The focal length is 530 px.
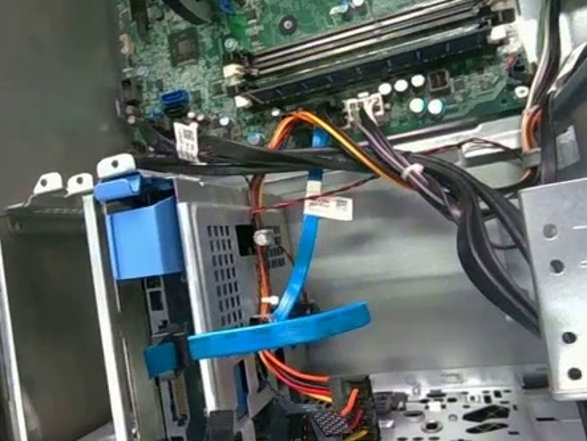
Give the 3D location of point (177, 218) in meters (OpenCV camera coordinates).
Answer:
(-0.047, -0.001, 0.208)

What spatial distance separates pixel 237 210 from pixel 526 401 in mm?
170

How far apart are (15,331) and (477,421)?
0.706 ft

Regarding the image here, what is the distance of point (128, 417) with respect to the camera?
0.673ft

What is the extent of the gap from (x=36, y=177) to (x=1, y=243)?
49mm

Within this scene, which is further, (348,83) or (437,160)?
(348,83)

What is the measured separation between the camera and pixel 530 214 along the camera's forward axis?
156 millimetres

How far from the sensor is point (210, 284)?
215 millimetres

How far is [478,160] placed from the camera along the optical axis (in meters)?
0.311

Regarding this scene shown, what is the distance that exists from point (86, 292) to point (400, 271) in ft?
0.607

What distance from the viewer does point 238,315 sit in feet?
0.784

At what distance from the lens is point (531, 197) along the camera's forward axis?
156 mm

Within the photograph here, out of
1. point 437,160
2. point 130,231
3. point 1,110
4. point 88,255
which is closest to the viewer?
point 130,231

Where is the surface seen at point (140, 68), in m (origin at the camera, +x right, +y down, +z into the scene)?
(-0.106, -0.105, 0.356)

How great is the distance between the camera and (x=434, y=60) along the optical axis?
30.2cm

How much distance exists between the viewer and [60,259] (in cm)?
26.6

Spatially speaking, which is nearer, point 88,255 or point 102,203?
point 102,203

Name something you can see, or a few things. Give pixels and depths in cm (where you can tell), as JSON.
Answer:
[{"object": "black connector", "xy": [294, 440], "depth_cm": 14.7}, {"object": "flat blue cable", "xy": [282, 330]}, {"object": "disk", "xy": [217, 258], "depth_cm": 22.7}]
